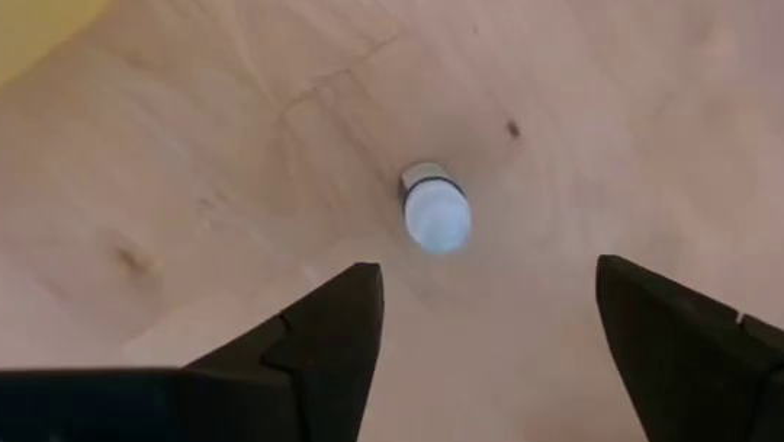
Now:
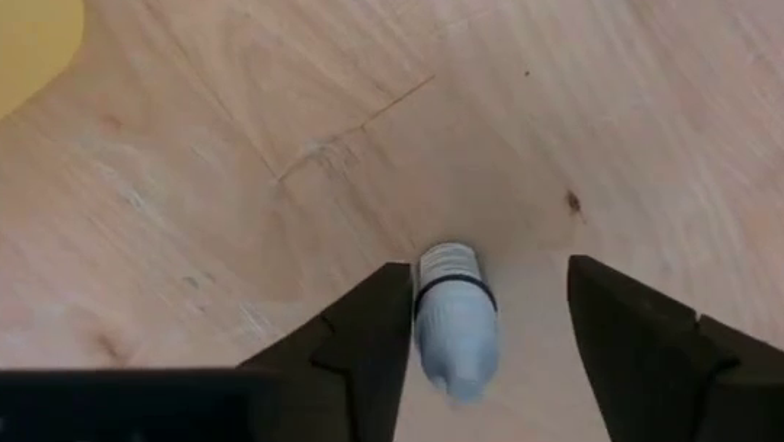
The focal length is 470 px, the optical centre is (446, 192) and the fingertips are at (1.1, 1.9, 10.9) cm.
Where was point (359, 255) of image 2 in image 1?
[347, 176]
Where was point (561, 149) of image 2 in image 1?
[503, 88]
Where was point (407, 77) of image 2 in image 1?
[384, 31]
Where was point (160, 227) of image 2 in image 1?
[179, 155]
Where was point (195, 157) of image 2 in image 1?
[208, 94]
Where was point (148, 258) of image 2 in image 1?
[168, 182]
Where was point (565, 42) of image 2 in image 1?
[505, 7]
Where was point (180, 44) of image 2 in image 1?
out of view
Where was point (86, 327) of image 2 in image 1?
[110, 243]
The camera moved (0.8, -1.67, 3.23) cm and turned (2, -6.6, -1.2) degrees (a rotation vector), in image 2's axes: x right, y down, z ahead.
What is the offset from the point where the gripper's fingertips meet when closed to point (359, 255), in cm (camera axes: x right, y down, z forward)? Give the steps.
In image 1: (347, 176)
Lens distortion: small
With the camera's turn undone = (347, 176) rotated by (-2, 6.6, 1.2) degrees = (403, 191)
Shift in y = 191 - 255 = -64 px
Pixels from centre = 191 - 192 = -1 px
Depth = (focal length * move down - pixels from centre * move ahead) / shift = (470 * (-1.67) - (-1) * 3.23) / (-64) = (-784.9 - (-3.23)) / (-64) = -781.67 / (-64) = 12.2 cm
Right of the camera = (x - centre x) * depth / focal length = (359 - 446) * 12.2 / 470 = -2.3 cm
Down from the camera = (y - centre y) * depth / focal length = (255 - 192) * 12.2 / 470 = 1.6 cm
From the fingertips = (right, down, depth) - fingertips = (-2.3, 1.6, 12.2) - (1.1, 1.9, 10.9) = (-3.4, -0.3, 1.3) cm
Between the fingers? maybe
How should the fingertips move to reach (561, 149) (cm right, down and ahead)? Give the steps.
In image 1: (503, 88)
Lens distortion: small
With the camera's turn undone = (503, 88) rotated by (-2, 6.6, 1.2) degrees = (560, 105)
Shift in y = 105 - 149 = -44 px
Pixels from centre = 105 - 192 = -87 px
Depth = (focal length * move down - pixels from centre * move ahead) / shift = (470 * (-1.67) - (-87) * 3.23) / (-44) = (-784.9 - (-281.01)) / (-44) = -503.89 / (-44) = 11.5 cm
Right of the camera = (x - centre x) * depth / focal length = (561 - 446) * 11.5 / 470 = 2.8 cm
Down from the camera = (y - centre y) * depth / focal length = (149 - 192) * 11.5 / 470 = -1.1 cm
From the fingertips = (right, down, depth) - fingertips = (2.8, -1.1, 11.5) - (1.1, 1.9, 10.9) = (1.7, -3.0, 0.6) cm
Between the fingers? no
